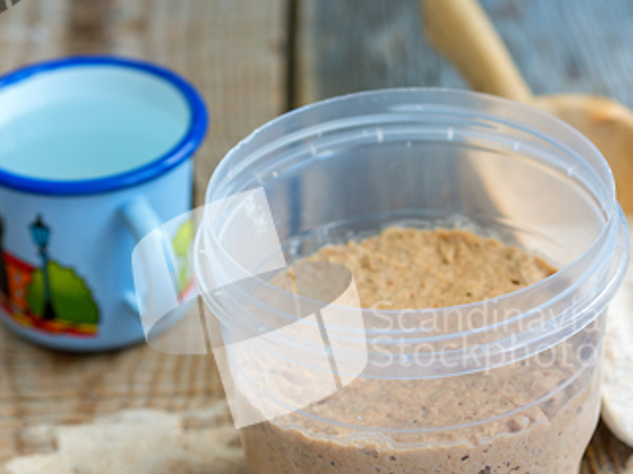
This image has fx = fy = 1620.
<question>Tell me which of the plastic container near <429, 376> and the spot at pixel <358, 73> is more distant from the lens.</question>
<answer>The spot at pixel <358, 73>.</answer>
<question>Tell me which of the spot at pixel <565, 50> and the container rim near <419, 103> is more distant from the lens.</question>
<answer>The spot at pixel <565, 50>.</answer>
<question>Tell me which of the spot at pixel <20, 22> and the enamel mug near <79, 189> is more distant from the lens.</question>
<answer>The spot at pixel <20, 22>.</answer>
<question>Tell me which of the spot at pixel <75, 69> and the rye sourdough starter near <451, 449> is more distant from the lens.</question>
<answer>The spot at pixel <75, 69>.</answer>
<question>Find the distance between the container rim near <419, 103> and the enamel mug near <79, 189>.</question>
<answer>10.8 centimeters.</answer>
